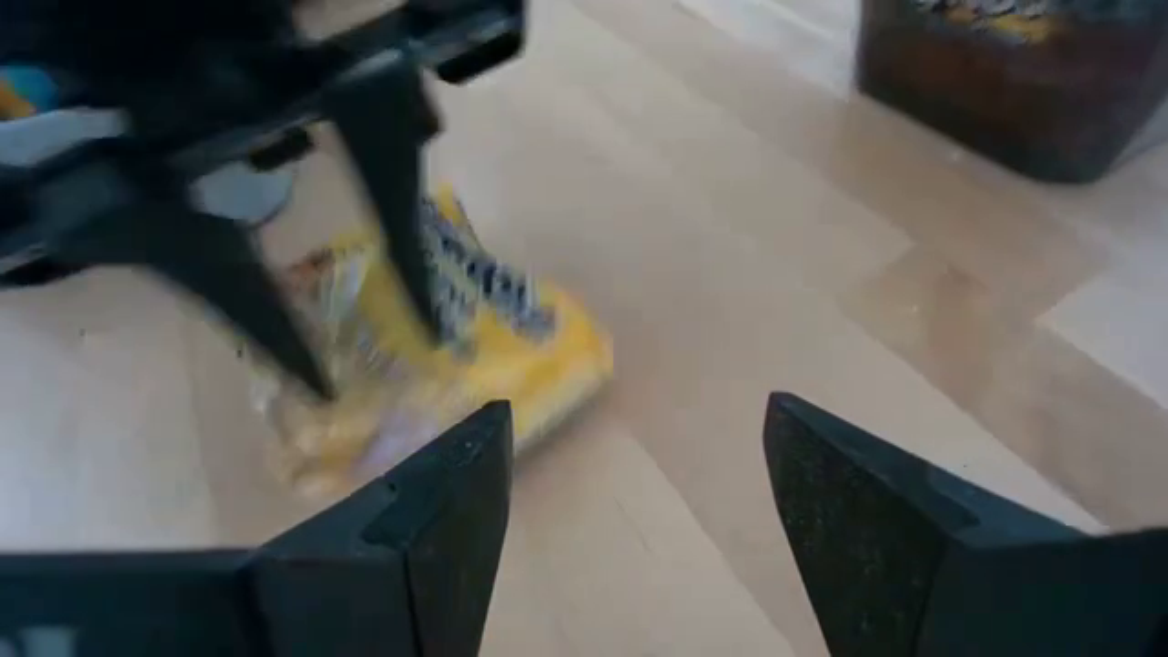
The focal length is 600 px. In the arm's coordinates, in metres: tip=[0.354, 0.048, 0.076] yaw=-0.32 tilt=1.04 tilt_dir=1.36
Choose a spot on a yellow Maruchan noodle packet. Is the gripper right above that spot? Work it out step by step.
Yellow Maruchan noodle packet: pixel (524, 349)
Spot straight below the gripper: (678, 574)
Offset right in the picture ≈ -0.041 m
Offset up in the picture ≈ 0.062 m
Picture right, in the arm's axes = (cos(yaw), sin(yaw)) = (cos(-0.32), sin(-0.32)) = (0.949, -0.315)
Picture up, in the arm's axes = (-sin(yaw), cos(yaw)) = (0.315, 0.949)
Move = offset right × picture right + offset up × picture up = -0.041 × (0.949, -0.315) + 0.062 × (0.315, 0.949) = (-0.019, 0.072) m
Target = tip + move = (0.354, 0.048) + (-0.019, 0.072) = (0.335, 0.120) m
Distance to move = √((-0.019)² + 0.072²) = 0.074 m
Lined up (within 0.02 m)? 0.074 ≥ 0.02, so no
